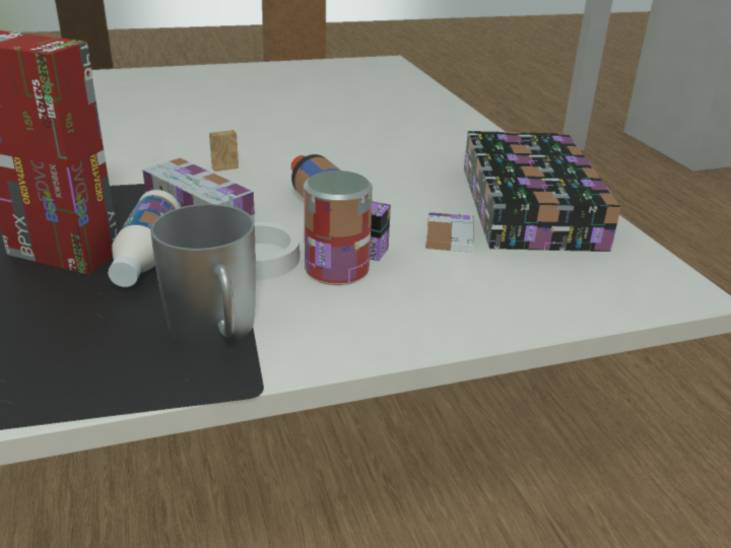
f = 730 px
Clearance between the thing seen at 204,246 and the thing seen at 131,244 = 2 in
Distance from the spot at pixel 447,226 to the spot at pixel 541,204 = 5 in
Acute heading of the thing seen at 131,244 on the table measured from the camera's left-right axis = 90°
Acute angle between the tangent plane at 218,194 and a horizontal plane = 0°
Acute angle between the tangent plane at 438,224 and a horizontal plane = 0°
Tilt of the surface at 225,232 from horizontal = 89°
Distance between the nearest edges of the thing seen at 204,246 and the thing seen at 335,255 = 3 in
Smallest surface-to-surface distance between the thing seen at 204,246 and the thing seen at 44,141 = 5 in
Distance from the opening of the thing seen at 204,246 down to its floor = 4 in
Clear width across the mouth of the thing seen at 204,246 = 4 in
